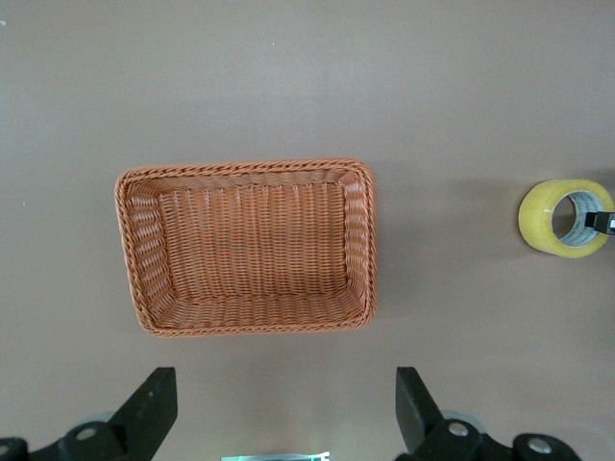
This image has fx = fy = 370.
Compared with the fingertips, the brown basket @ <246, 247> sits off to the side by 0.087 m to the left.
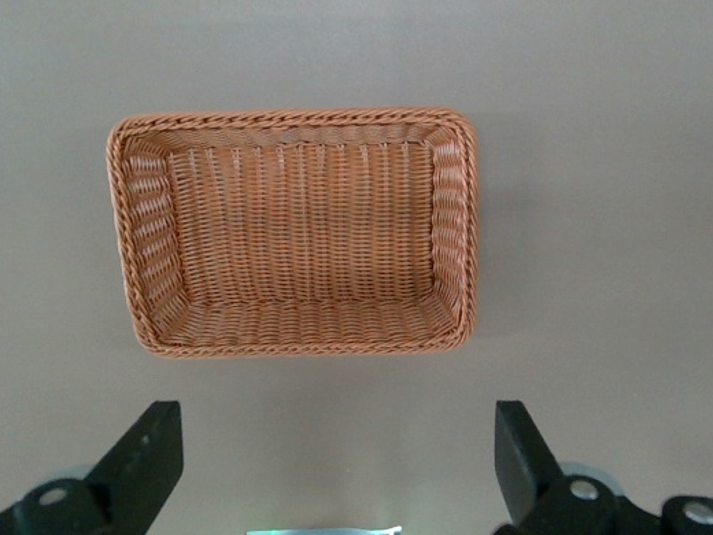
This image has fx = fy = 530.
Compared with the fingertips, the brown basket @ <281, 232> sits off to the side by 0.087 m to the left.
